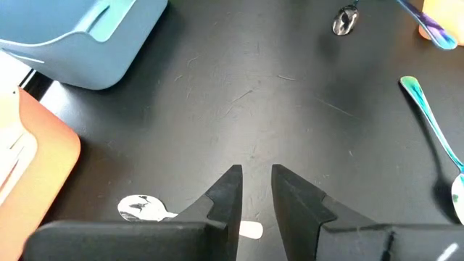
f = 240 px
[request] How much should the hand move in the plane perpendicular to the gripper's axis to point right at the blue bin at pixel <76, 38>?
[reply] 201 mm to the left, 67 mm up
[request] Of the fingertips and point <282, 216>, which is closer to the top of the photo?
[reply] the fingertips
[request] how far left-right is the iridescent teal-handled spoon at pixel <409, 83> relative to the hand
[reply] 229 mm to the right
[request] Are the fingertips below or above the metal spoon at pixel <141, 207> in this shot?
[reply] above
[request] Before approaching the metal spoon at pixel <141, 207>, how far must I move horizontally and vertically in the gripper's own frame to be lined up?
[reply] 121 mm to the left, 123 mm down
